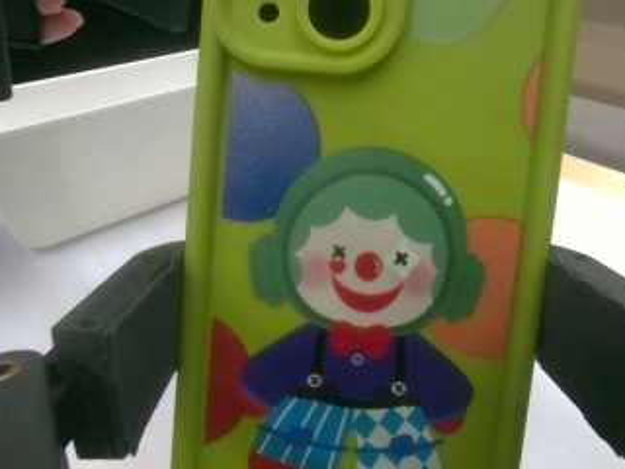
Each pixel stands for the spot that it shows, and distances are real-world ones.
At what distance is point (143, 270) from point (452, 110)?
6.1 cm

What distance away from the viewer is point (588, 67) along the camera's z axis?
1.37 meters

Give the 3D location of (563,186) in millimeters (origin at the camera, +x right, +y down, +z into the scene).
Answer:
(219, -42, 365)

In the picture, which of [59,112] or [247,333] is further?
[59,112]

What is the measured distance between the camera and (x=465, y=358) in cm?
8.0

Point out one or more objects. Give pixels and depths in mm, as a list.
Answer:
- cartoon clown [364,284]: 78 mm

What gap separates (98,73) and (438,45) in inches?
14.63

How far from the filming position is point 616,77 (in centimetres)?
133.2

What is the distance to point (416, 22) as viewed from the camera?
0.07 m

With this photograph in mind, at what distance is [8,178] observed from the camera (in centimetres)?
27.4

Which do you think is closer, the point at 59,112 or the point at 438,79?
the point at 438,79

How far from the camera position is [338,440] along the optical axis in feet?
0.27

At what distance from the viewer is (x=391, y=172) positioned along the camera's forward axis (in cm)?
7.6

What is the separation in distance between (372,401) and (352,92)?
0.06 metres

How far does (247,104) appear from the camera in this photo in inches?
3.00

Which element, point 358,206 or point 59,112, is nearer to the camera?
point 358,206

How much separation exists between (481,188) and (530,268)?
1.7cm

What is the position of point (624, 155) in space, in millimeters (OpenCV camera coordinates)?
(1329, -337, 1780)
